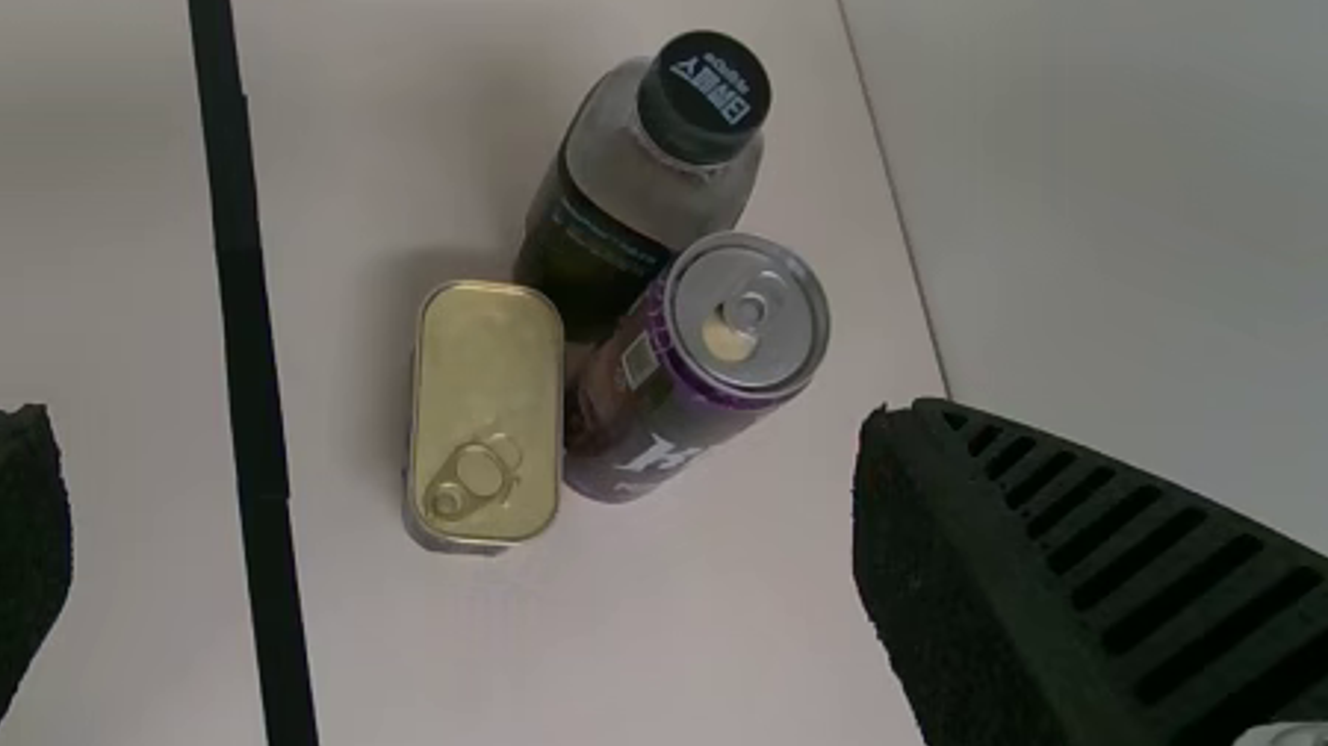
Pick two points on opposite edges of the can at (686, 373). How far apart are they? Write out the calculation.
Actual size ≈ 5.0 cm
Opposite edges: (638, 305), (731, 435)
Size in pixels = √((731 - 638)² + (435 - 305)²) = 160 px
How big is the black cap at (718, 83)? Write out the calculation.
Actual size ≈ 4.3 cm
Opposite edges: (658, 144), (752, 50)
Size in pixels = √((752 - 658)² + (144 - 50)²) = 133 px
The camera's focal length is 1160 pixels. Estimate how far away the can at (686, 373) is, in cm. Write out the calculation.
Depth = focal length · actual size / size in pixels = 1160 · 5.0 / 160 = 36.2 cm
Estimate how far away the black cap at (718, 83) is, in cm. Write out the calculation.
Depth = focal length · actual size / size in pixels = 1160 · 4.3 / 133 = 37.5 cm
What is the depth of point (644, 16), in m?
0.568
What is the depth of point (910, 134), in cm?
55.3
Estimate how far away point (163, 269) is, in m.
0.471
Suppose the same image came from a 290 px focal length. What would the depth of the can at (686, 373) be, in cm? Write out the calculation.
Depth = focal length · actual size / size in pixels = 290 · 5.0 / 160 = 9.1 cm
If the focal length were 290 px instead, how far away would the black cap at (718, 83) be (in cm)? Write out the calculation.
Depth = focal length · actual size / size in pixels = 290 · 4.3 / 133 = 9.4 cm
